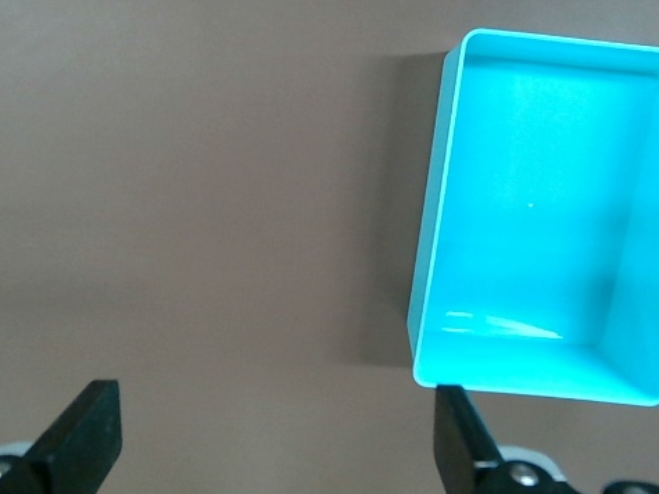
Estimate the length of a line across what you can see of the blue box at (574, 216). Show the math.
Physical size ≈ 32.0 cm
Endpoints: (550, 396), (599, 41)
Apparent size = sqrt((599 - 550)^2 + (396 - 41)^2) = 358 px
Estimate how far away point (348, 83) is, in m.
0.533
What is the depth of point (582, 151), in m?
0.550
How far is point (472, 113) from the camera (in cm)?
54.1
